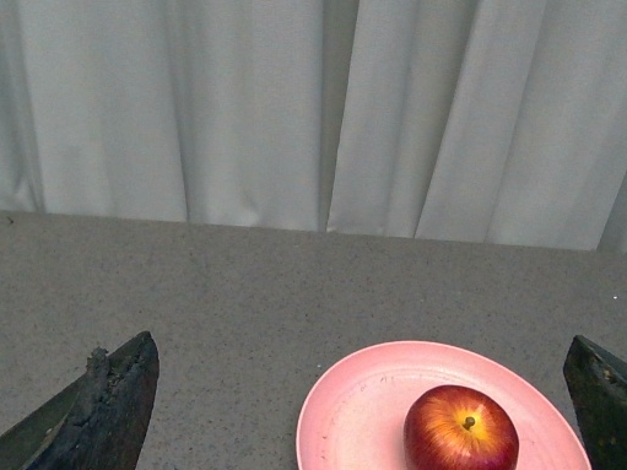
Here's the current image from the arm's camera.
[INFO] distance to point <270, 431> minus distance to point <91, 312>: -117 mm
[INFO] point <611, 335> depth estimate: 549 mm
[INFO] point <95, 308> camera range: 524 mm
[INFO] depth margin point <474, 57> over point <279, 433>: 159 mm
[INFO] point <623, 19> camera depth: 558 mm
